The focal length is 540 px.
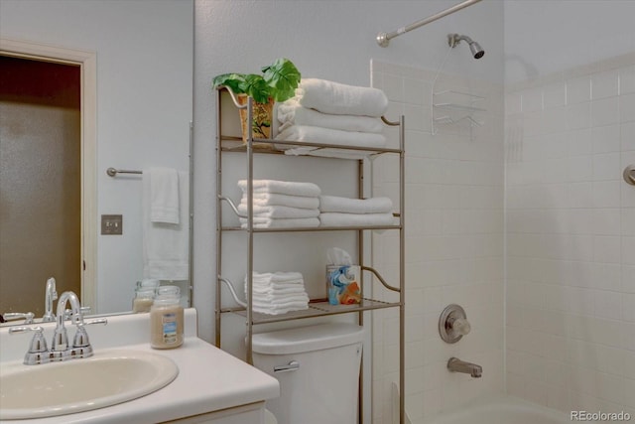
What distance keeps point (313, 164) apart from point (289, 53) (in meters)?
0.40

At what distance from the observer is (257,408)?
1.29m

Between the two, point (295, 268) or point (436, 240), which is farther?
point (436, 240)

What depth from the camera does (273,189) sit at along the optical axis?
162 cm

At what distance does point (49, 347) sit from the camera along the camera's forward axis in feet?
4.87

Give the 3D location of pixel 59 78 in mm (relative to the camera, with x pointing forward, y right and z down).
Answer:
(1534, -729, -375)

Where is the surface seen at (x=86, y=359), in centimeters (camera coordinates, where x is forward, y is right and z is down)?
(143, -61, 39)

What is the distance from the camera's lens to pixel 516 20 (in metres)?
2.52

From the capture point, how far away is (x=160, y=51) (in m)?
1.67

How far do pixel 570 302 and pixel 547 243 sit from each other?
0.26 meters

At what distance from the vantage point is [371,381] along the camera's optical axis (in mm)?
2102

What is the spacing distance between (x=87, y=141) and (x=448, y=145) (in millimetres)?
1477

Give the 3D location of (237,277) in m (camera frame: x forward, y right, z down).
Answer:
(1.83, -0.27, 0.22)

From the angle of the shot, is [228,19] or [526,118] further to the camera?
[526,118]

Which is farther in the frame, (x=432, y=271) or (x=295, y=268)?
(x=432, y=271)

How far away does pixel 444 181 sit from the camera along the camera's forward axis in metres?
2.36

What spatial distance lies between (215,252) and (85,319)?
43 centimetres

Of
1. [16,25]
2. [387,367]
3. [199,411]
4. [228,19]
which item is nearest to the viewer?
[199,411]

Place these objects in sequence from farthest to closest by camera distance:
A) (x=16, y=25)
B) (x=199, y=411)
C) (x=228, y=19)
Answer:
1. (x=228, y=19)
2. (x=16, y=25)
3. (x=199, y=411)

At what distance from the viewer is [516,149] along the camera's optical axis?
2.53 metres

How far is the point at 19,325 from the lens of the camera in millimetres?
1492

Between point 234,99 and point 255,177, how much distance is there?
31cm

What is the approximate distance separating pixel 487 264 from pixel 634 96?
2.99 feet
